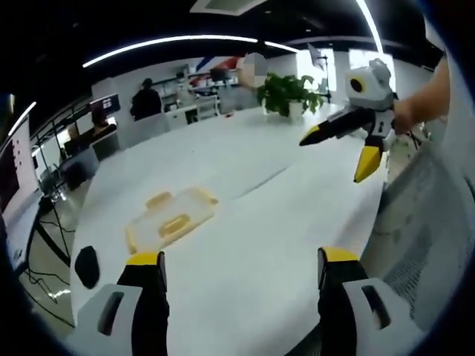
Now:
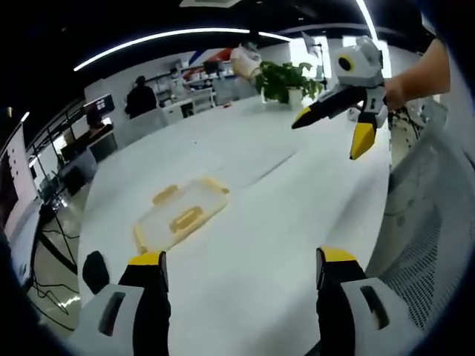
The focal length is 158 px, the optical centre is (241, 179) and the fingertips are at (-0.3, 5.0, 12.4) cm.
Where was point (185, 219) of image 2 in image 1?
[173, 225]
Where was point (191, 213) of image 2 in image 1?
[179, 220]
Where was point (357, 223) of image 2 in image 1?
[345, 240]
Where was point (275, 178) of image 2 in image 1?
[266, 191]
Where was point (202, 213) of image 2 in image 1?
[190, 221]
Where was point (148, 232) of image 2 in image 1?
[138, 233]
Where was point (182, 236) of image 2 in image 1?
[170, 240]
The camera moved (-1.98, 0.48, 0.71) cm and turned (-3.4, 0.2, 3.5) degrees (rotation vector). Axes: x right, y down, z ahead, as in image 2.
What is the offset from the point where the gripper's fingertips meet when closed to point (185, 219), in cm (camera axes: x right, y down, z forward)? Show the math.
Same point in image 1: (173, 225)
Lens distortion: small
Corrected for the turn = (173, 225) rotated by (3.4, -0.2, -3.5) degrees = (176, 219)
Parallax in x = 176 − 185 = -9 px, too small to triangulate
Estimated depth ≈ 22.9 cm
Right of the camera ≈ -8.7 cm
Down from the camera ≈ 6.4 cm
Offset = (right, down, depth) − fingertips = (-8.7, 6.4, 22.9) − (-0.3, 5.0, 12.4) = (-8.4, 1.4, 10.5) cm
Would the fingertips close on that exact spot? no
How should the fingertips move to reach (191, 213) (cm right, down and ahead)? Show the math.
Same point in image 1: (179, 220)
Lens distortion: small
Corrected for the turn = (179, 220) rotated by (3.4, -0.2, -3.5) degrees = (182, 214)
Parallax in x = 182 − 191 = -9 px, too small to triangulate
Estimated depth ≈ 23.6 cm
Right of the camera ≈ -7.8 cm
Down from the camera ≈ 5.5 cm
Offset = (right, down, depth) − fingertips = (-7.8, 5.5, 23.6) − (-0.3, 5.0, 12.4) = (-7.5, 0.5, 11.2) cm
Would the fingertips close on that exact spot? no
